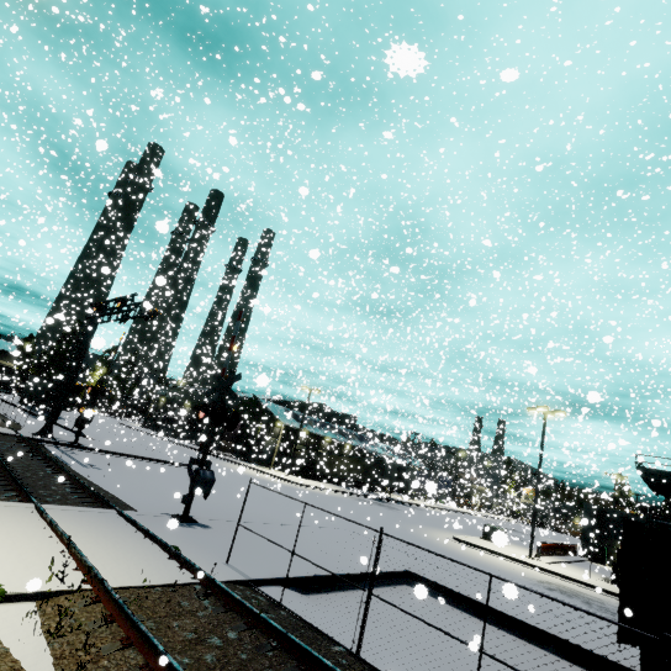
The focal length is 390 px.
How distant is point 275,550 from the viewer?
11746mm

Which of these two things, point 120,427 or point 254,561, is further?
point 120,427

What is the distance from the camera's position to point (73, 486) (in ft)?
45.2

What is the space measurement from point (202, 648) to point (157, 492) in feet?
43.7

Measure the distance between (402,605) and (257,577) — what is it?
490 centimetres

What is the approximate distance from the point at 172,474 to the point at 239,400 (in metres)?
29.3

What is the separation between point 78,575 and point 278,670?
13.2 ft

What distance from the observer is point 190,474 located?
41.8ft

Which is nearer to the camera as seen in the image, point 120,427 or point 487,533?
point 487,533

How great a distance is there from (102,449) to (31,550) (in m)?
20.2

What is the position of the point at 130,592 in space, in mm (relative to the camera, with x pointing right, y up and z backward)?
(-3651, -4589, -6839)

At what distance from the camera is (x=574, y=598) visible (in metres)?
17.3

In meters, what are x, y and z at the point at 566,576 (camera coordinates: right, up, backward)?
(13.05, -13.71, -21.69)

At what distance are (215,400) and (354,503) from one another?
24.4m

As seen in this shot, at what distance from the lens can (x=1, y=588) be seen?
563 centimetres

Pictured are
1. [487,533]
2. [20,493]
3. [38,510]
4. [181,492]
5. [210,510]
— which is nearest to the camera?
[38,510]

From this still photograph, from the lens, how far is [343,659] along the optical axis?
20.9 feet

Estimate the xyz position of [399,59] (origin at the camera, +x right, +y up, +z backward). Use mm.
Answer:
(266, 1150, -1706)

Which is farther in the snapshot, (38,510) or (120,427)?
(120,427)

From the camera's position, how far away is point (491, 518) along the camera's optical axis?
68671mm

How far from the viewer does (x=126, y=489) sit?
1645 cm

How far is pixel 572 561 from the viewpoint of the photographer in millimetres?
30714

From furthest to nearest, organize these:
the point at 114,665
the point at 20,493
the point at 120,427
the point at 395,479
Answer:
the point at 120,427 > the point at 395,479 > the point at 20,493 > the point at 114,665
